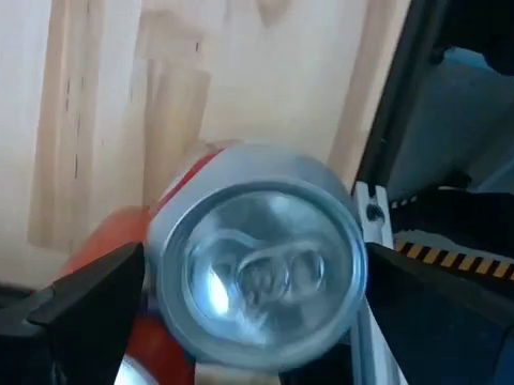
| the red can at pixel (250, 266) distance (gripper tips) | 18 mm |
